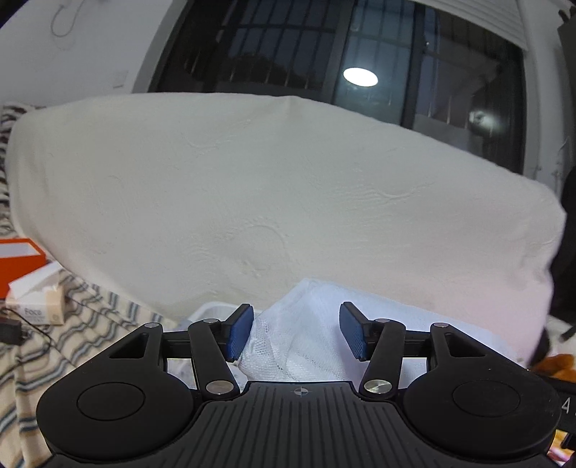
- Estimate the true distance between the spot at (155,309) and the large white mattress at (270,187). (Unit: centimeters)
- About 33.8 cm, straight-line.
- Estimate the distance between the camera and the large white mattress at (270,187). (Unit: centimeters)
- The camera is 46.7 cm from the large white mattress at (270,187).
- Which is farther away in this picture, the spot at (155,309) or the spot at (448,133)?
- The spot at (448,133) is more distant.
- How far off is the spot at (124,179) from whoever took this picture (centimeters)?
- Around 49.8 cm.
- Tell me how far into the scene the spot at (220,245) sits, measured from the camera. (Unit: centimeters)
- 46.9 cm.
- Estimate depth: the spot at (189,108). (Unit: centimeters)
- Depth: 50.8 cm.
